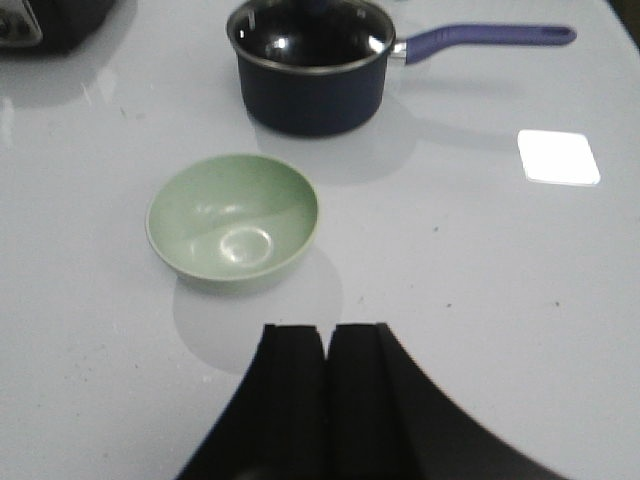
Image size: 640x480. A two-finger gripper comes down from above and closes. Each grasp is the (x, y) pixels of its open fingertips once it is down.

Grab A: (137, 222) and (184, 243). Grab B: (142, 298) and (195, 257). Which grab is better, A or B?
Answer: B

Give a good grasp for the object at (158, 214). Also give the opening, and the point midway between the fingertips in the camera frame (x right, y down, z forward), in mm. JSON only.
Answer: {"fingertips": [[263, 211], [326, 187]], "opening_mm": 64, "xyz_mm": [-18, -26, 440]}

